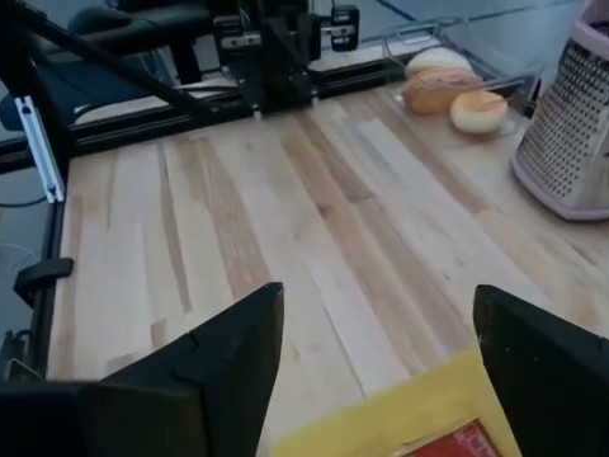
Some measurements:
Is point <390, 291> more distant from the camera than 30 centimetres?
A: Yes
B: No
A
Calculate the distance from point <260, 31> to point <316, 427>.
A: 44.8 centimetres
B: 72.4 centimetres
A
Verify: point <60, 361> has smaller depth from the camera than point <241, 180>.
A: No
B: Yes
B
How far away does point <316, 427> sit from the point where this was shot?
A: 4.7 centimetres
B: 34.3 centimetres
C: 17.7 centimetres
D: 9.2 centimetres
B
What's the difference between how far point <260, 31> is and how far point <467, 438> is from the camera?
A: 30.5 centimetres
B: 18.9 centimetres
B
